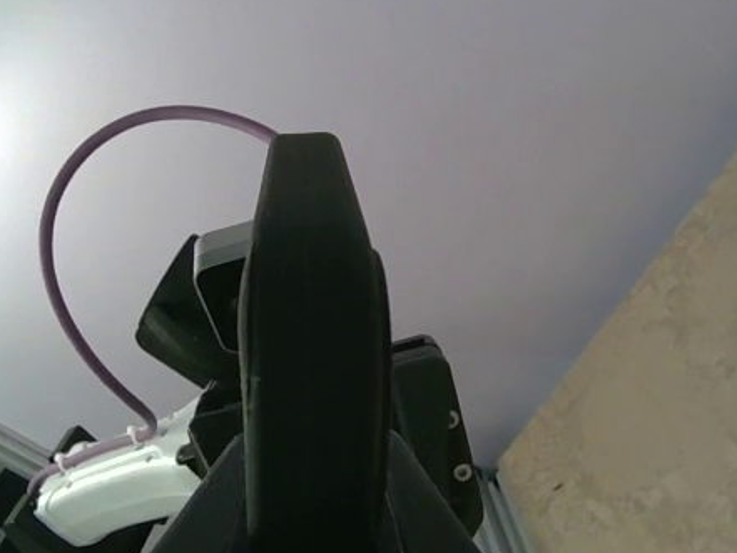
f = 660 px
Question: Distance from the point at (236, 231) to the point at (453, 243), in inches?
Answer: 22.1 inches

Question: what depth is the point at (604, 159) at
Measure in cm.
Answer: 75.5 centimeters

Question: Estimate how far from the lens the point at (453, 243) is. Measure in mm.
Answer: 777 millimeters

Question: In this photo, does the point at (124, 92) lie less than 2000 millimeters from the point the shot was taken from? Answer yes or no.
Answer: yes

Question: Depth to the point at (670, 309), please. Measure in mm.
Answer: 670 millimeters

